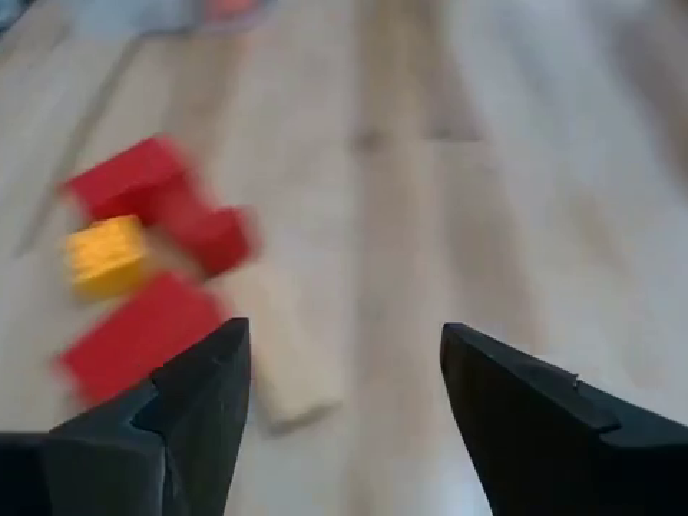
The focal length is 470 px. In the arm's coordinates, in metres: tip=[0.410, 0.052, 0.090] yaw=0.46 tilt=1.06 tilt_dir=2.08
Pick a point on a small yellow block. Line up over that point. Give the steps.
Small yellow block: at (105, 250)
Where the gripper would land: (355, 462)
Error right in the image ≈ -0.116 m
Error up in the image ≈ 0.095 m
Image right, in the arm's axes = (cos(yaw), sin(yaw)) = (cos(0.46), sin(0.46)) = (0.896, 0.444)
Image up, in the arm's axes = (-sin(yaw), cos(yaw)) = (-0.444, 0.896)
Move = error right · image right + error up · image up = -0.116 · (0.896, 0.444) + 0.095 · (-0.444, 0.896) = (-0.146, 0.034) m
Target = tip + move = (0.410, 0.052) + (-0.146, 0.034) = (0.264, 0.086) m
Length of the move = √((-0.146)² + 0.034²) = 0.150 m
Lined up before the move (within 0.02 m)? 0.150 ≥ 0.02, so no
